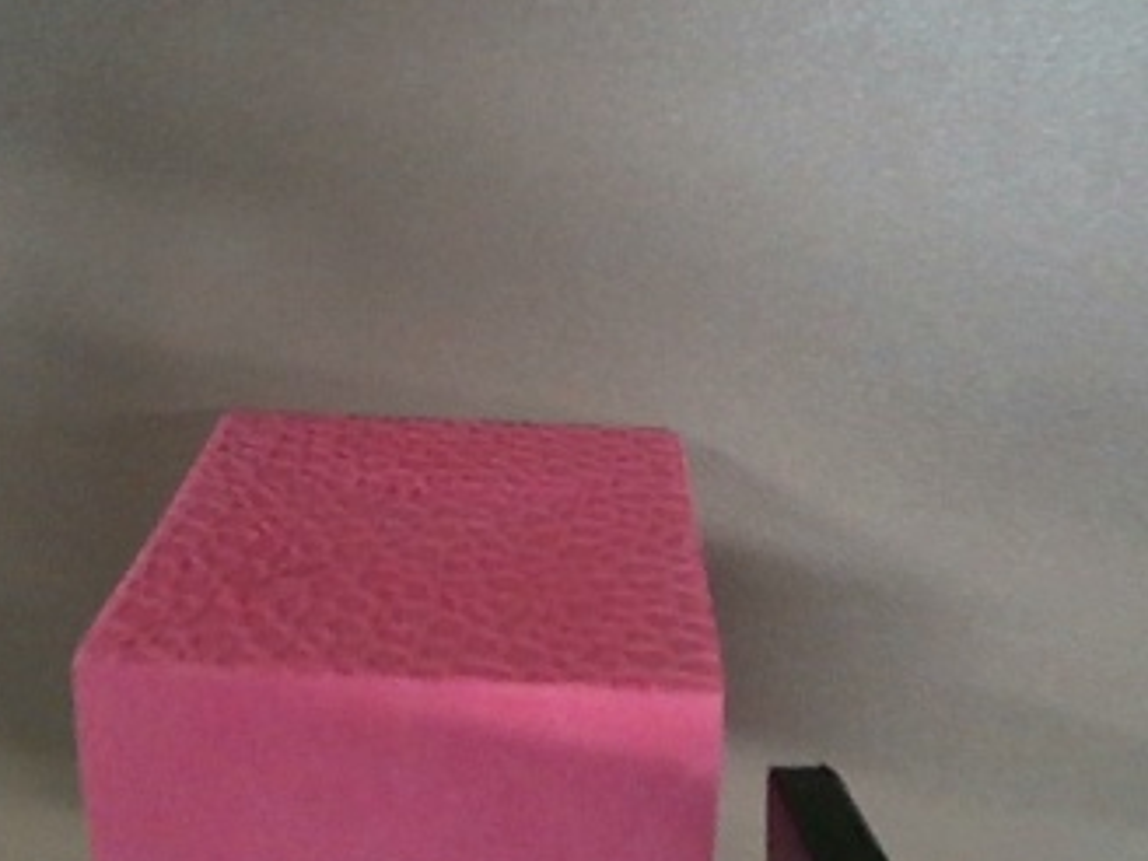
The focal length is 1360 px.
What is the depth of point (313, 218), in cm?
16.7
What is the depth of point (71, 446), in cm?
17.8
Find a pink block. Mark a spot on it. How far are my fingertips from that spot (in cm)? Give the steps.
Where the fingertips would meet: pixel (374, 789), depth ≈ 16.4 cm
Pink block: pixel (397, 684), depth ≈ 11.4 cm
Ahead = object depth - fingertip depth = 11.4 - 16.4 = -5.0 cm
Right of the fingertips ≈ 0.5 cm
Down from the fingertips ≈ -2.7 cm
Distance = √(ahead² + right² + down²) = √((-5.0)² + 0.5² + (-2.7)²) = 5.7 cm
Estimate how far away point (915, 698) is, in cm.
18.0
